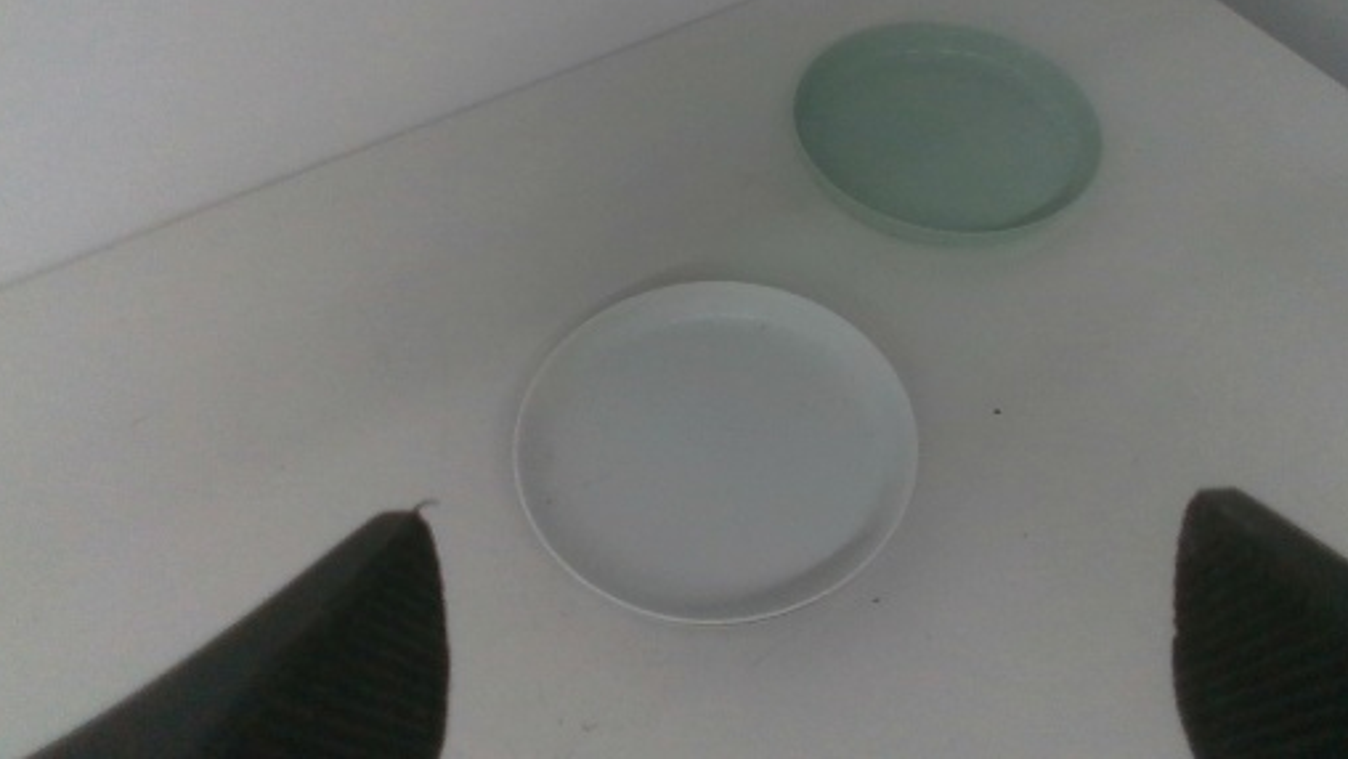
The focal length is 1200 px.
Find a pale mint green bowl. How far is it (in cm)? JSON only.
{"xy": [951, 128], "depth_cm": 71.7}
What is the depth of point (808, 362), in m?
0.609
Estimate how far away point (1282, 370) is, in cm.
62.2
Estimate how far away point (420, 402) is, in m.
0.585
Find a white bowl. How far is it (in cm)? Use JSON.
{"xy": [715, 449], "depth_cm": 57.4}
